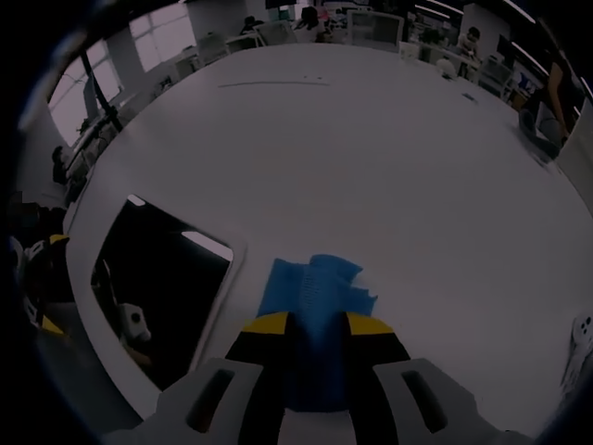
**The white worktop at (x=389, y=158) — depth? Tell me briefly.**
It's about 7.7 inches away.

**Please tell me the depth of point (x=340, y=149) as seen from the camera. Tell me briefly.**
8.0 inches from the camera.

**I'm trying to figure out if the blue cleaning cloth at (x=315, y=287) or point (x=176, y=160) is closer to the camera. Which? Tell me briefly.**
The nearer one is the blue cleaning cloth at (x=315, y=287).

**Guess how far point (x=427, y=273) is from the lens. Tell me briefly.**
Around 5.3 inches.

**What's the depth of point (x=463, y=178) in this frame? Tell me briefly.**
I'd say 7.0 inches.

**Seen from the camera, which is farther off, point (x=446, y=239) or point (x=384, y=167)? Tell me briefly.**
Probably point (x=384, y=167).

